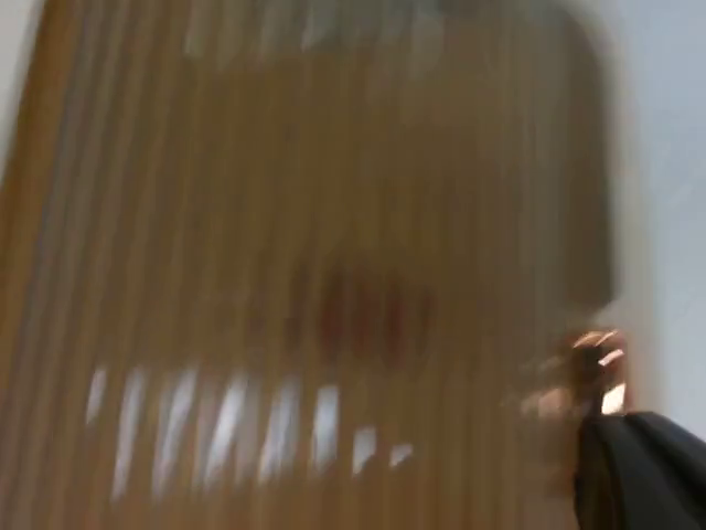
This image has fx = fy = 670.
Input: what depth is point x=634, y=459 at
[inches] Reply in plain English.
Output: The camera is separated from point x=634, y=459 by 3.9 inches.
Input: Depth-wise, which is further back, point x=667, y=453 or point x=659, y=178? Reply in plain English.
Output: When point x=667, y=453 and point x=659, y=178 are compared by camera distance, the farther is point x=659, y=178.
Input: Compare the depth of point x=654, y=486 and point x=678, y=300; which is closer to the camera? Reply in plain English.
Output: Between point x=654, y=486 and point x=678, y=300, the one more in the foreground is point x=654, y=486.
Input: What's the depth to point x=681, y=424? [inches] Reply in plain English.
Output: Seen from the camera, point x=681, y=424 lies at a depth of 11.5 inches.
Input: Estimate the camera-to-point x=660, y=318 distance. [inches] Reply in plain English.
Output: The z-distance from the camera to point x=660, y=318 is 12.1 inches.
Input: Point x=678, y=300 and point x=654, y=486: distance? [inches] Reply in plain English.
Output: The vector from point x=678, y=300 to point x=654, y=486 has a length of 9.4 inches.
